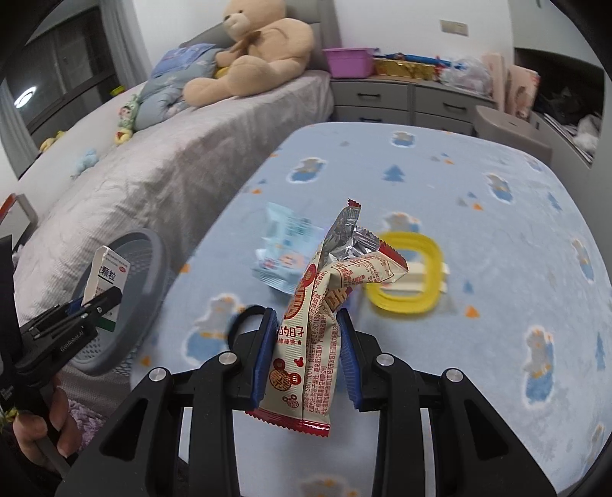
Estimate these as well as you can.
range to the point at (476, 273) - 20.9 centimeters
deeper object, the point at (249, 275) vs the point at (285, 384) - the point at (249, 275)
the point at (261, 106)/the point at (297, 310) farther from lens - the point at (261, 106)
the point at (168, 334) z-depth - 22.7 centimeters
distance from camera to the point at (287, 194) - 35.1 centimeters
